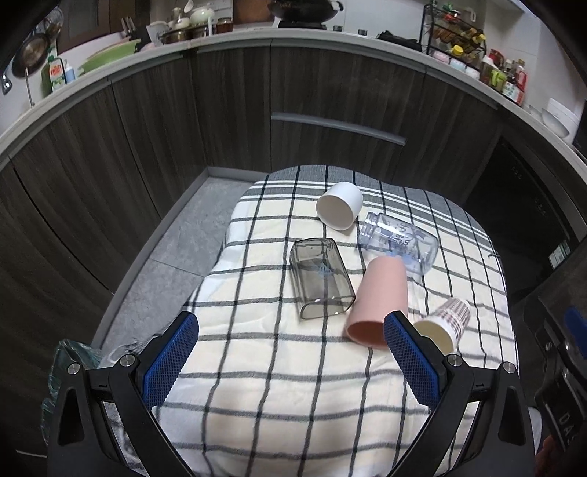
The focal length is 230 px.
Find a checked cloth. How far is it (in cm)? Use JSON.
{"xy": [272, 393], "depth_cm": 22.6}
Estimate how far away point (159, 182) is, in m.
0.830
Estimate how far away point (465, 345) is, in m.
0.255
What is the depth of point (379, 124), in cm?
77.6
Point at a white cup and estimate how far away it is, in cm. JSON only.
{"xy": [339, 206], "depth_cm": 34.7}
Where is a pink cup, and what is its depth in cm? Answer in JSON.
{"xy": [382, 294], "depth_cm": 24.3}
